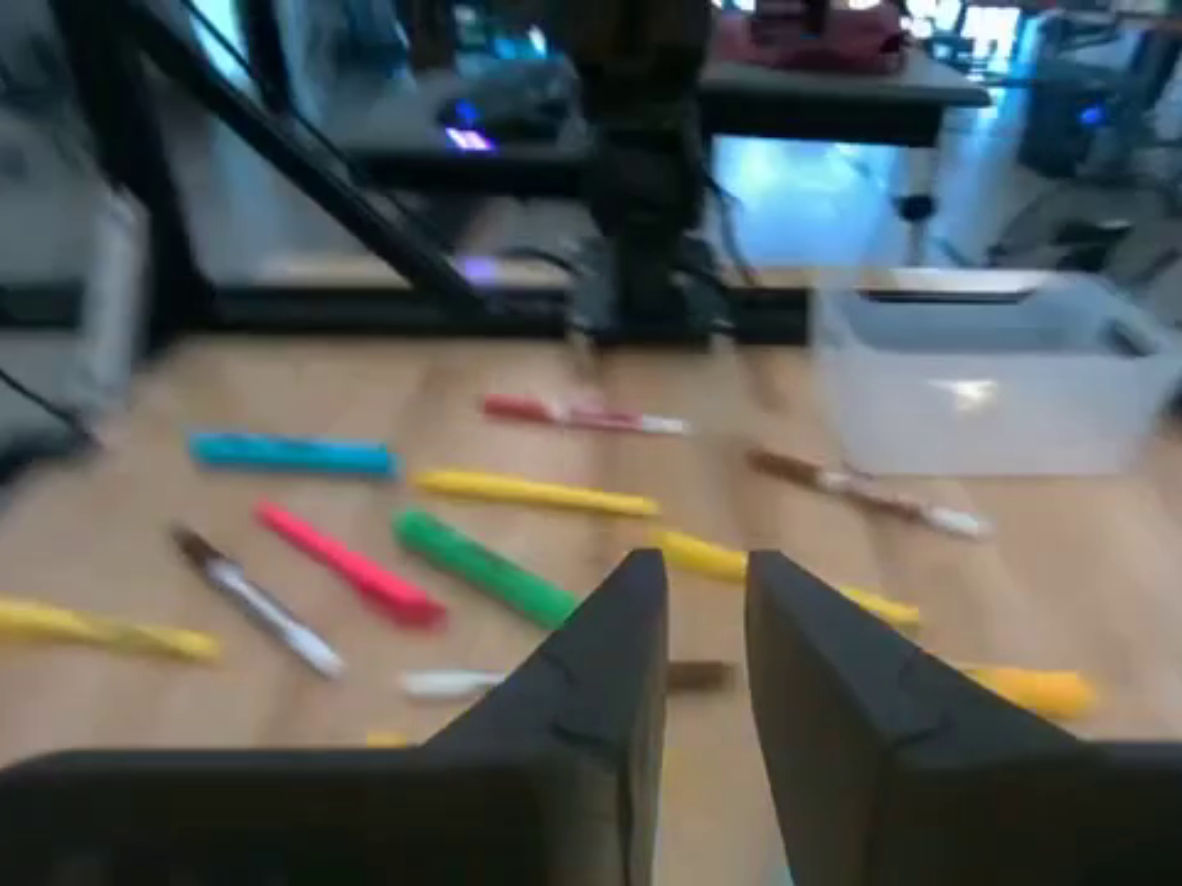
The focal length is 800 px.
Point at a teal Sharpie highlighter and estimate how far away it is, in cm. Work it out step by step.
Location: (230, 451)
Opposite edges: (190, 448), (396, 461)
Apparent size = √((396 − 190)² + (461 − 448)²) = 206 px
Physical size ≈ 12.2 cm
Depth = focal length × physical size ÷ apparent size = 800 × 12.2 ÷ 206 = 47.4 cm
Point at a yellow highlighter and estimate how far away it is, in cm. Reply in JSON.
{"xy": [695, 554], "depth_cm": 40.2}
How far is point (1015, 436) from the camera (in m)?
0.462
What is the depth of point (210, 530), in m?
0.416
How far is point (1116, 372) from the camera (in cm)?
44.5
